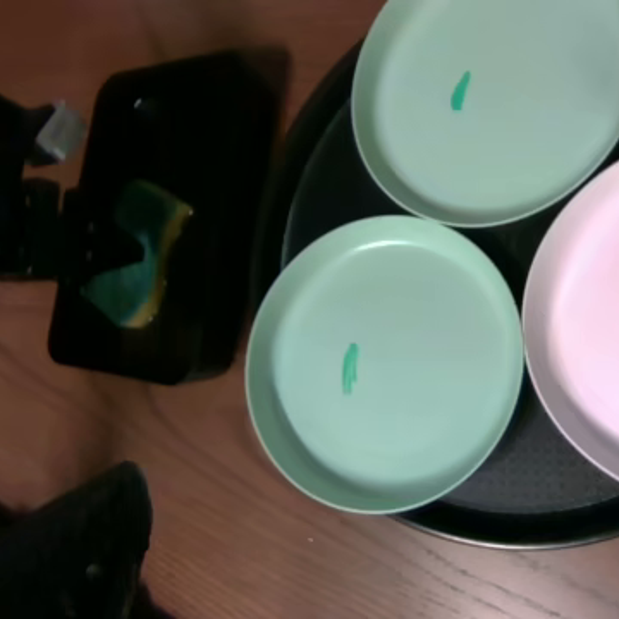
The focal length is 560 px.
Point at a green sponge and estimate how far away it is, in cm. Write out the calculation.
Location: (122, 291)
Edges: (112, 319), (165, 190)
Size in pixels = sqrt((165 - 112)^2 + (319 - 190)^2) = 139 px
True size ≈ 11.5 cm
Distance from the camera = focal length * true size / size in pixels = 560 * 11.5 / 139 = 46.3 cm
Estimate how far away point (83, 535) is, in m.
0.076
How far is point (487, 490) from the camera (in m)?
0.327
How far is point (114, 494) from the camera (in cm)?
8.4
